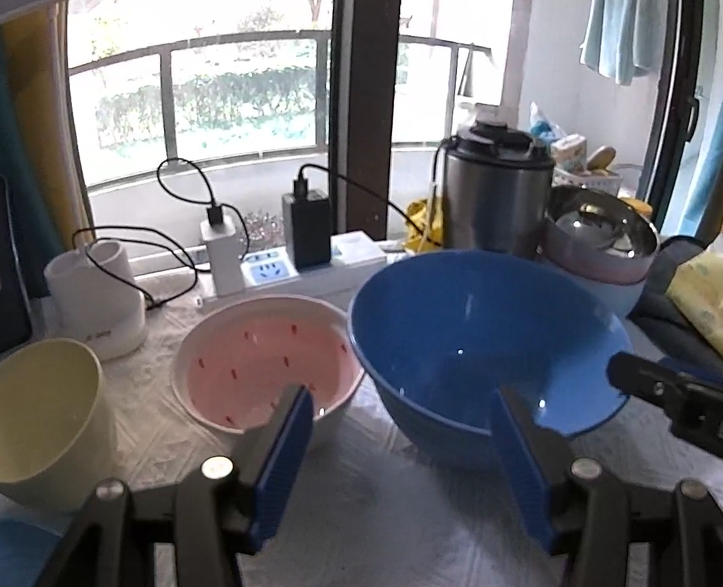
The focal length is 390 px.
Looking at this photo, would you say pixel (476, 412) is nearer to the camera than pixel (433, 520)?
No.
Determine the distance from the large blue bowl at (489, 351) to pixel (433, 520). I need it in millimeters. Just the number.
131
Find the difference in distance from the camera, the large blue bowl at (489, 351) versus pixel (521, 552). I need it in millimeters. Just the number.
107
